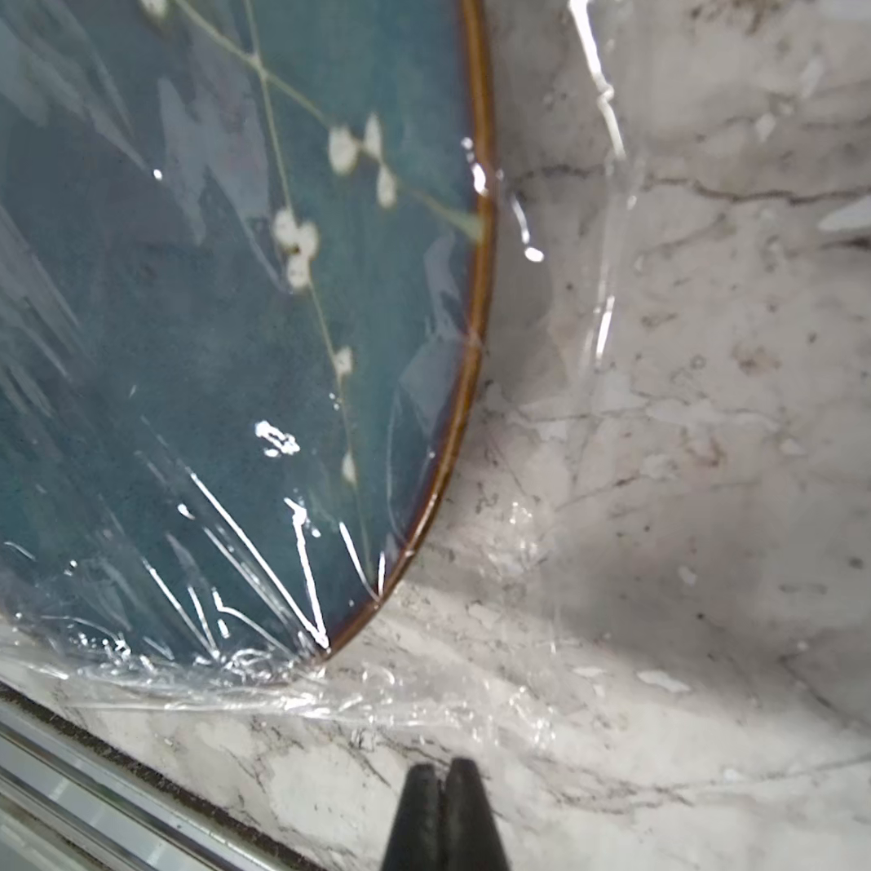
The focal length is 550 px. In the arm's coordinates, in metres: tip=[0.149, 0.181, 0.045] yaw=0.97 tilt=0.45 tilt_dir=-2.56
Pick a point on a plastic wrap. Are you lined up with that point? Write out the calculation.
Plastic wrap: pixel (77, 263)
Spot straight below the gripper: (501, 660)
Gap right in the picture ≈ -0.094 m
Gap up in the picture ≈ 0.085 m
Picture right, in the arm's axes = (cos(yaw), sin(yaw)) = (cos(0.97), sin(0.97)) = (0.565, 0.825)
Picture up, in the arm's axes = (-sin(yaw), cos(yaw)) = (-0.825, 0.565)
Move = gap right × picture right + gap up × picture up = -0.094 × (0.565, 0.825) + 0.085 × (-0.825, 0.565) = (-0.123, -0.030) m
Goal = tip + move = (0.149, 0.181) + (-0.123, -0.030) = (0.026, 0.151) m
Length of the move = √((-0.123)² + (-0.030)²) = 0.127 m
Lined up (within 0.02 m)? 0.127 ≥ 0.02, so no
